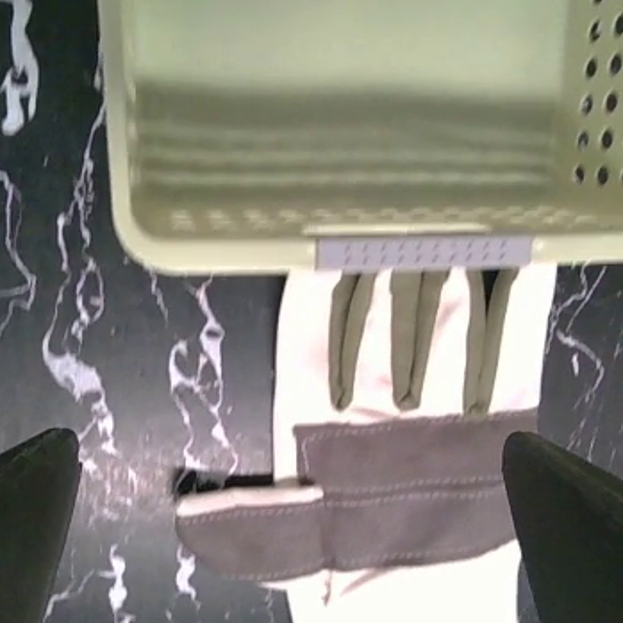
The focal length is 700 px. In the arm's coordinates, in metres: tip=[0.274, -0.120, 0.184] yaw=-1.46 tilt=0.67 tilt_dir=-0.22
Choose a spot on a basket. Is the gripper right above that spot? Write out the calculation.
Basket: pixel (356, 97)
Spot straight below the gripper: (197, 307)
Offset right in the picture ≈ 0.070 m
Offset up in the picture ≈ 0.090 m
Picture right, in the arm's axes = (cos(yaw), sin(yaw)) = (cos(-1.46), sin(-1.46)) = (0.111, -0.994)
Picture up, in the arm's axes = (-sin(yaw), cos(yaw)) = (0.994, 0.111)
Move = offset right × picture right + offset up × picture up = 0.070 × (0.111, -0.994) + 0.090 × (0.994, 0.111) = (0.097, -0.060) m
Target = tip + move = (0.274, -0.120) + (0.097, -0.060) = (0.371, -0.180) m
Distance to move = √(0.097² + (-0.060)²) = 0.114 m
Lined up (within 0.02 m)? 0.114 ≥ 0.02, so no
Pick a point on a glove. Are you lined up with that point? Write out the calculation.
Glove: pixel (381, 529)
Spot straight below the gripper: (197, 307)
Offset right in the picture ≈ 0.085 m
Offset up in the picture ≈ -0.113 m
Picture right, in the arm's axes = (cos(yaw), sin(yaw)) = (cos(-1.46), sin(-1.46)) = (0.111, -0.994)
Picture up, in the arm's axes = (-sin(yaw), cos(yaw)) = (0.994, 0.111)
Move = offset right × picture right + offset up × picture up = 0.085 × (0.111, -0.994) + (-0.113) × (0.994, 0.111) = (-0.103, -0.097) m
Target = tip + move = (0.274, -0.120) + (-0.103, -0.097) = (0.171, -0.217) m
Distance to move = √((-0.103)² + (-0.097)²) = 0.141 m
Lined up (within 0.02 m)? 0.141 ≥ 0.02, so no
